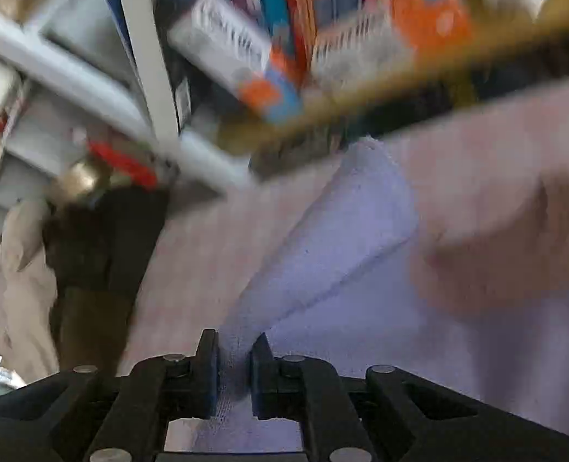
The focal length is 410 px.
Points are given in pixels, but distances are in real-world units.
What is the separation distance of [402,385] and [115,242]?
22.43 inches

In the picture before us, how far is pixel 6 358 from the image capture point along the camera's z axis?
67.1 centimetres

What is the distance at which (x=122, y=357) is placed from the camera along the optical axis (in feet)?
1.67

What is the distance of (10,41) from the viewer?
1.005 feet

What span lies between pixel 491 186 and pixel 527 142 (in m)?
0.04

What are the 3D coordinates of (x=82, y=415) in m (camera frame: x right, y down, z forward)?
(-0.037, 0.035, 0.065)

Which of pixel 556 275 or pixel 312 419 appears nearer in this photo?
pixel 312 419

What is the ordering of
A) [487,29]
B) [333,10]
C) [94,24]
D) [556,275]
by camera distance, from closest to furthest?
[556,275] < [487,29] < [333,10] < [94,24]

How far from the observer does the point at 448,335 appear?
213 mm

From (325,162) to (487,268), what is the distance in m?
0.21

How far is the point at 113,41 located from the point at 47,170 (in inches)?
15.37

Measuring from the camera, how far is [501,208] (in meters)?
0.24

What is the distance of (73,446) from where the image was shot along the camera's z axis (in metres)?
0.06

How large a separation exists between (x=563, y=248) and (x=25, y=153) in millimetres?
815

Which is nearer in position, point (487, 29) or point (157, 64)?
point (487, 29)

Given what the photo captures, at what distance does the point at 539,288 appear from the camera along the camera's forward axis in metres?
0.19

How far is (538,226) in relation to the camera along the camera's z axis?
0.680 ft

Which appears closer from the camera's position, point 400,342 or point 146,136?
point 400,342

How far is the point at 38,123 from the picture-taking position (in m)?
0.69

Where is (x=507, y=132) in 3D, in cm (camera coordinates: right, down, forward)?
(16.0, -7.0, 25.4)

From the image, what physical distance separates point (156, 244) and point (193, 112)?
10.02 inches

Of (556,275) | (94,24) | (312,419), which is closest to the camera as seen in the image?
(312,419)

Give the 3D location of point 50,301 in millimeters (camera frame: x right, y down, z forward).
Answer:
(-384, 116, 592)
